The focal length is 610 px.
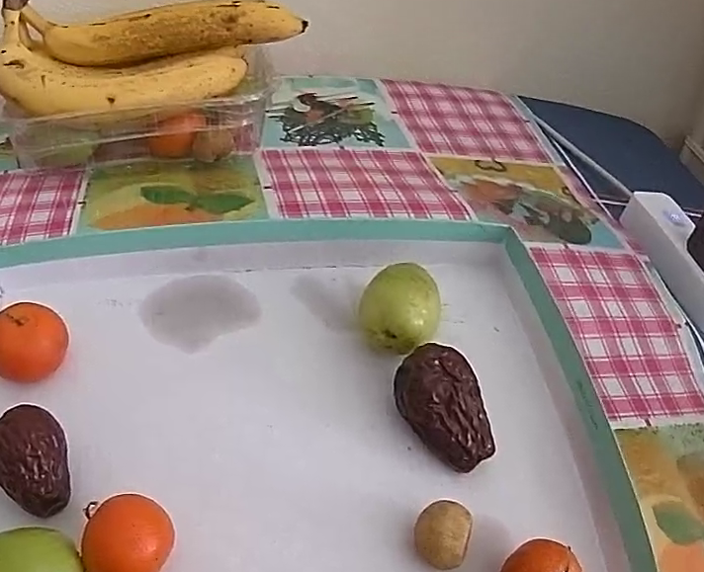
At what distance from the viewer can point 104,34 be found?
366 mm

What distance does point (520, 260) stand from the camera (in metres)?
0.333

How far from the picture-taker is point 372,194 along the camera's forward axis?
0.392m

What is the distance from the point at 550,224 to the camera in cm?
40.2

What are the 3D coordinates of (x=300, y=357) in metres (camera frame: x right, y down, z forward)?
(-0.025, 0.034, 0.286)

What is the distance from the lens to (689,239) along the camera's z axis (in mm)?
390

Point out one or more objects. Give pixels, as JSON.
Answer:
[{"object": "clear plastic box", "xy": [139, 134]}]

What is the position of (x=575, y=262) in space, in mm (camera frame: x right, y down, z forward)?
(146, -22, 378)

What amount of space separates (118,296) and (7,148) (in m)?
0.217

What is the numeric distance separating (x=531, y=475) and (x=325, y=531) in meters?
0.102

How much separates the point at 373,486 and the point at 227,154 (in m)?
0.253

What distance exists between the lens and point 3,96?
0.337 metres

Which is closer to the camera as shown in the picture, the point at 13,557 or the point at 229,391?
the point at 13,557

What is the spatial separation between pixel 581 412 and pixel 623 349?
0.087 meters

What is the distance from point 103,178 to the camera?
380mm

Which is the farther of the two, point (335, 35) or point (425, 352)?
point (335, 35)

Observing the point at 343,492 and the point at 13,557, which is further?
the point at 343,492

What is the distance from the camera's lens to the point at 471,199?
0.409m
